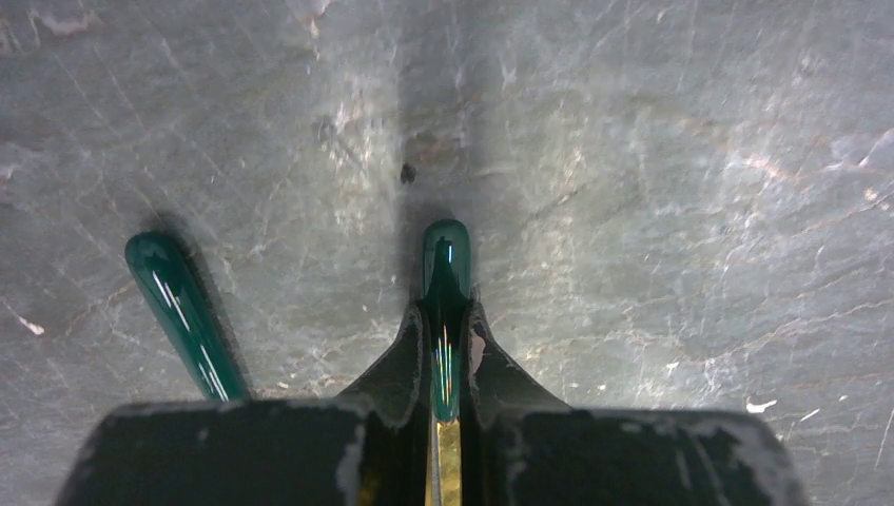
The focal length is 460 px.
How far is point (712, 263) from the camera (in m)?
0.14
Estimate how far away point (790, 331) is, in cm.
15.6
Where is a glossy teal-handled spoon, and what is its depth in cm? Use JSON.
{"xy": [156, 263], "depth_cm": 13.0}
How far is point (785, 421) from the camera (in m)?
0.18
